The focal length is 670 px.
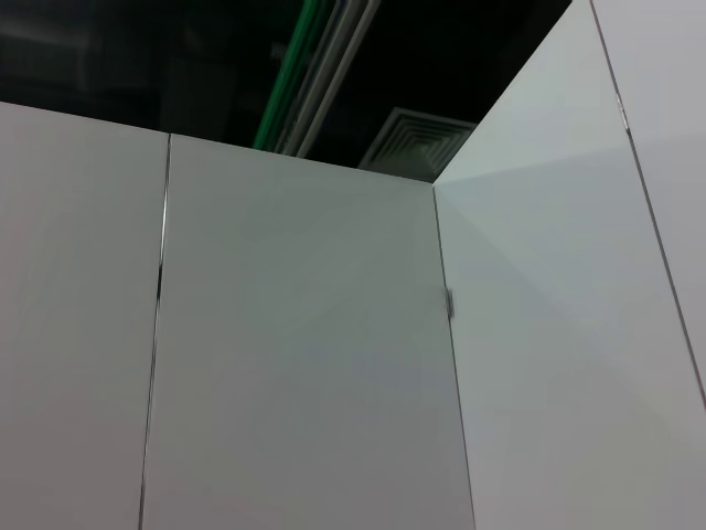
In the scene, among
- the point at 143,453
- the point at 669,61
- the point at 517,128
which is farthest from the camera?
the point at 517,128

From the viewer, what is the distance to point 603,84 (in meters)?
0.682

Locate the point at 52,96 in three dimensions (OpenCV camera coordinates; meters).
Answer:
(-1.389, -0.768, 3.045)

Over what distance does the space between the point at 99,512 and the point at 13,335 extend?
199 millimetres

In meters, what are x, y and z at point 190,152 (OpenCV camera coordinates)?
(-0.222, -0.149, 0.877)

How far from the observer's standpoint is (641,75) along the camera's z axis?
0.633 meters

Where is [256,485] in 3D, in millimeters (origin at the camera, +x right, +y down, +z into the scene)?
(-112, 235, 722)

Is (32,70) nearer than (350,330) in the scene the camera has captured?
No

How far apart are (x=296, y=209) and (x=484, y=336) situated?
302 mm

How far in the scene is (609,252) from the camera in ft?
2.126

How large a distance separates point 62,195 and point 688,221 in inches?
25.78

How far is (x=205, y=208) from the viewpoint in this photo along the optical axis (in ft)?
2.784

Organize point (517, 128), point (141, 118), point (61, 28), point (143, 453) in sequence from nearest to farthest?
point (143, 453)
point (517, 128)
point (61, 28)
point (141, 118)

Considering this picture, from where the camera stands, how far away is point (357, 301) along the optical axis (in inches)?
34.77

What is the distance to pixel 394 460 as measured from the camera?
2.640 feet

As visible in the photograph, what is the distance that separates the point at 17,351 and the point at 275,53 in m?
2.382

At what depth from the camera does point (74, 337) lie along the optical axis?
2.331ft

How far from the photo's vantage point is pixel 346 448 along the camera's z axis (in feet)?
2.578

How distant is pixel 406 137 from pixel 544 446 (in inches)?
105.05

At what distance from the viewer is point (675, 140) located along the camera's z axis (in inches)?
23.04

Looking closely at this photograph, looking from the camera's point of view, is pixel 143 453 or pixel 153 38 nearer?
pixel 143 453

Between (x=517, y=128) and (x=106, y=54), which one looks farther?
(x=106, y=54)

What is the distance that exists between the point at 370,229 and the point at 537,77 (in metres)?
0.300
